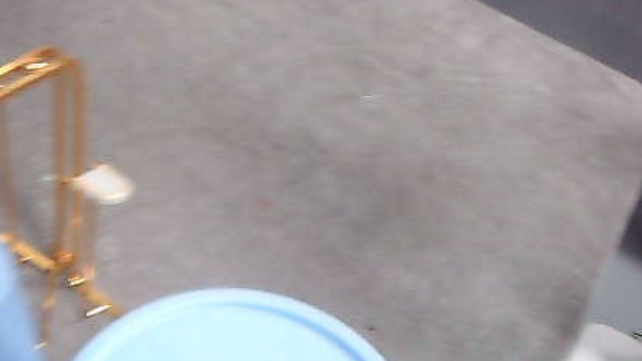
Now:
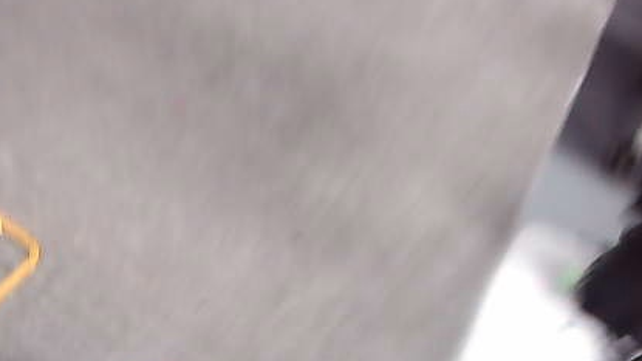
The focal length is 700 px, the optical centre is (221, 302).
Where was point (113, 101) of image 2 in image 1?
[205, 200]
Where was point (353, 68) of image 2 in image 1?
[422, 174]
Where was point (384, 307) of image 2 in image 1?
out of view
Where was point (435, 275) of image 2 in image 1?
out of view
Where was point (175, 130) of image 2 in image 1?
[259, 227]
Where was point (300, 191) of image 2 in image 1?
[374, 284]
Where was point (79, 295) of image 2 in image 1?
out of view
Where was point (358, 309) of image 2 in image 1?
out of view
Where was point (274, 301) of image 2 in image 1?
out of view
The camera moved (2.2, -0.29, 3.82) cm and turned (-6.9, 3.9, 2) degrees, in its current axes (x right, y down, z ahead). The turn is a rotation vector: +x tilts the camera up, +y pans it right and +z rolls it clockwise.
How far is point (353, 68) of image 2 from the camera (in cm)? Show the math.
Same point in image 1: (422, 174)
Lens distortion: small
With the camera's turn undone = (422, 174) rotated by (6.9, -3.9, -2) degrees = (370, 81)
Parallax in x = 370 − 353 = 17 px
Pixels from centre = 370 − 221 = 149 px
Depth = (focal length × move right − pixels from centre × move ahead) / parallax = (700 × 2.2 − 149 × 3.82) / 17 = (1540 − 569.18) / 17 = 970.82 / 17 = 57.1 cm
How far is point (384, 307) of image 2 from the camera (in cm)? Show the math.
Same point in image 1: out of view, so can't triangulate
Estimated depth ≈ 44.9 cm
